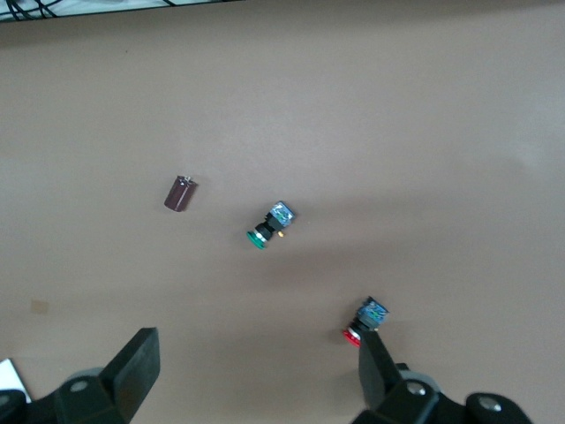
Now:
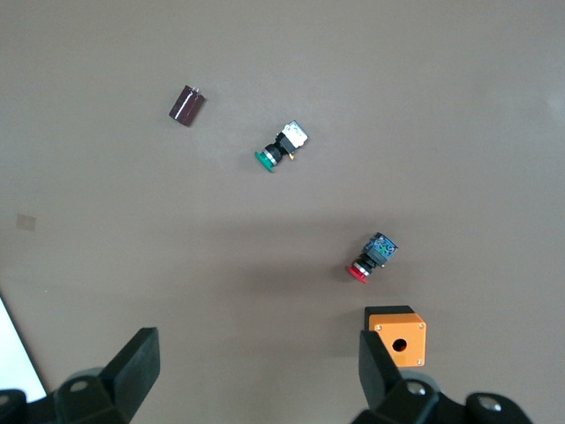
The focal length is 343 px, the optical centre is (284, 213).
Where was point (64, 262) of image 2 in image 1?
[76, 342]
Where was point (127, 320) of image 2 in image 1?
hidden
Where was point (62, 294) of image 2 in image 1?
[76, 371]
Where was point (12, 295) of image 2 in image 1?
[30, 375]
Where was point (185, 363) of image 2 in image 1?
out of view
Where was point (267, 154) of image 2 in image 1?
[256, 234]
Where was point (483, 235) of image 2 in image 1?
[471, 292]
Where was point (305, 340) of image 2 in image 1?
[307, 401]
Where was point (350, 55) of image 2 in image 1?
[330, 134]
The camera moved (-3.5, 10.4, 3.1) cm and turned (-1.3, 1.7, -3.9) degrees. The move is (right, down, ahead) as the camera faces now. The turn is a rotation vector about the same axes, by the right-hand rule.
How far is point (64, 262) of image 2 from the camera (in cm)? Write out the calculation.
In image 1: (76, 342)
Lens distortion: small
With the camera's turn undone = (76, 342) rotated by (1.3, -1.7, 3.9) degrees = (55, 321)
Disparity in y = 321 − 262 = 59 px
Pixels from centre = 321 − 213 = 108 px
Depth = (focal length × move down − pixels from centre × move ahead) ÷ disparity = (343 × 10.4 − 108 × 3.1) ÷ 59 = (3567.2 − 334.8) ÷ 59 = 3232.4 ÷ 59 = 54.8 cm
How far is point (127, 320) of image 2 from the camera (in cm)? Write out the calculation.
In image 1: hidden, so can't triangulate
Estimated depth ≈ 56.4 cm
